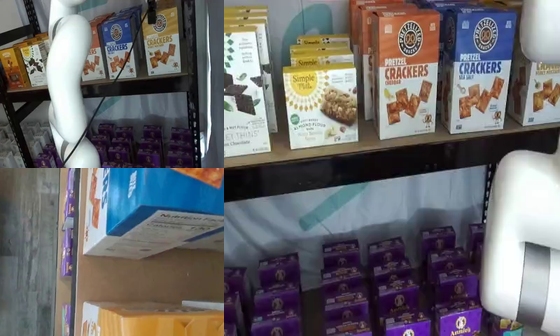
the blue carton at pixel (170, 196) camera depth ... 137 mm
d(the blue carton at pixel (170, 196), pixel (16, 257)) ... 959 mm
estimated depth of pixel (58, 280) ... 972 mm
depth of pixel (16, 257) ... 1016 mm
closest between pixel (210, 185) and pixel (28, 302) ... Pixel (210, 185)
